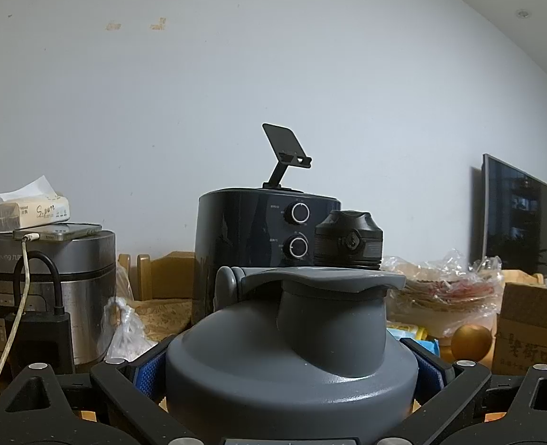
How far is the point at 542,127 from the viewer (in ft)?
6.103

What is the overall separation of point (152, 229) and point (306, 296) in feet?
3.012

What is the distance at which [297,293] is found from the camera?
3.64 inches

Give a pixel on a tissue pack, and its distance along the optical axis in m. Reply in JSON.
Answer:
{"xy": [26, 214], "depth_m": 0.417}

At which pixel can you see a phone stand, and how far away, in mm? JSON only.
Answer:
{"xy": [285, 155], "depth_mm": 625}

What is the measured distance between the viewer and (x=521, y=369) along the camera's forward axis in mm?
421

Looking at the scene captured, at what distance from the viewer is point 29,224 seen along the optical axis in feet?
1.372

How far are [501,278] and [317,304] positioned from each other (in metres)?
0.698

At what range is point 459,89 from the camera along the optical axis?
1463mm

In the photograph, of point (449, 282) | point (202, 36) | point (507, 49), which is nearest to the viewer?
point (449, 282)

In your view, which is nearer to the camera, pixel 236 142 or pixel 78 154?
pixel 78 154

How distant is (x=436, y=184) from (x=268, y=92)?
0.801 meters

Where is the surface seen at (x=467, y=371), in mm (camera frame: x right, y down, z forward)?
(57, 43, 86)

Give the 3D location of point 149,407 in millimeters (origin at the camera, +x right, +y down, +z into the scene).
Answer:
(-30, 43, 72)

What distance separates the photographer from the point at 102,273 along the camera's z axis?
471 mm

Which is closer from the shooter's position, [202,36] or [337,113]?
[202,36]

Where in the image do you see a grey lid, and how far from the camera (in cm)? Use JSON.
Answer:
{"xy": [292, 349], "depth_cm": 8.9}

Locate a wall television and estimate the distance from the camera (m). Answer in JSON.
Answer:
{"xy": [520, 216], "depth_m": 1.541}

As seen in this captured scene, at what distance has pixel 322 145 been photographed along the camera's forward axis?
116.1cm

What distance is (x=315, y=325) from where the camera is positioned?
87 mm

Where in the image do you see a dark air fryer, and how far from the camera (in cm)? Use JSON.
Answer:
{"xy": [264, 245], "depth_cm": 57.9}

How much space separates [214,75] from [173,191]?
1.238 ft
